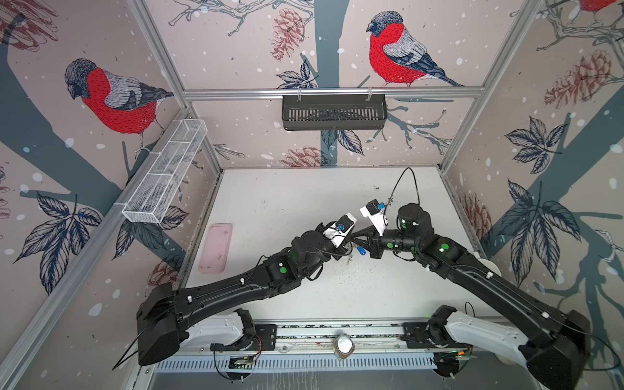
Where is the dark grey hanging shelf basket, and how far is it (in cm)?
(300, 112), 97.3 cm
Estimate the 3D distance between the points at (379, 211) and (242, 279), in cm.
37.2
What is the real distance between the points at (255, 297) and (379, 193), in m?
0.787
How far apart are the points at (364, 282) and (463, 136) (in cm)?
82.0
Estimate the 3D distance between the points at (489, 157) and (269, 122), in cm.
94.1
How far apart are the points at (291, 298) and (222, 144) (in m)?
0.812
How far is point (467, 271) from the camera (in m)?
0.491
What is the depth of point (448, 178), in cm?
125.3
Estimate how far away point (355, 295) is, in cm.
83.5
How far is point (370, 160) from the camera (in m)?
1.274
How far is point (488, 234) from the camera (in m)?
0.954
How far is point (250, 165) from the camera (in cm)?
130.5
